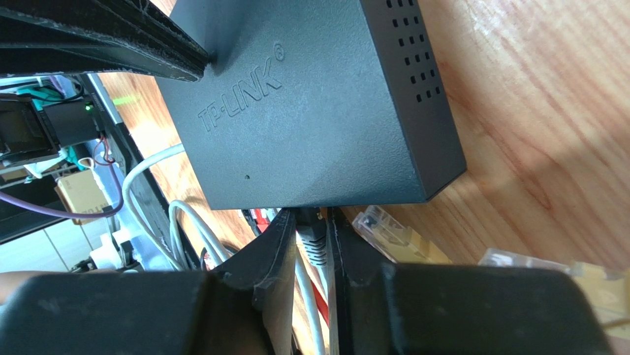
How much distance separates the camera from pixel (84, 238) (inches)? Leave out the unit. 142
Order pixel (226, 194) and pixel (411, 144) by distance to the camera: which is closest? pixel (411, 144)
If I'm looking through this camera, how far away is pixel (463, 113) (inches)? Leave out the unit. 4
